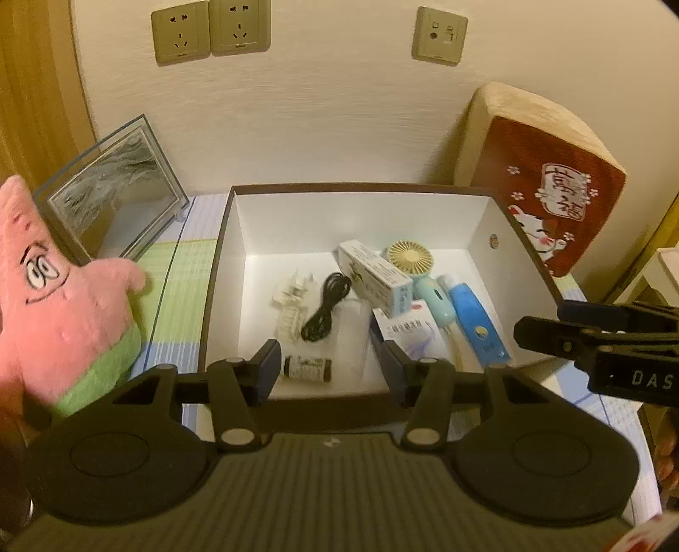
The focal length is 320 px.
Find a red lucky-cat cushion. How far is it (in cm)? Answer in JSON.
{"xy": [551, 195], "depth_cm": 35.6}
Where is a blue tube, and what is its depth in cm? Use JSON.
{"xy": [477, 320], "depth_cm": 36.6}
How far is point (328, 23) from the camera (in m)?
0.347
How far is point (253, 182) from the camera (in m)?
0.527
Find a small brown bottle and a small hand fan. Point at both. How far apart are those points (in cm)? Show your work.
Small brown bottle: pixel (307, 368), depth ≈ 30.9 cm
Small hand fan: pixel (410, 257), depth ≈ 40.1 cm
Difference across the image ≈ 17.1 cm
Depth difference = 40.1 − 30.9 = 9.2 cm
Distance = √(difference across the image² + depth difference²) = √(17.1² + 9.2²) = 19.4 cm
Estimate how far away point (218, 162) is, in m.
0.485
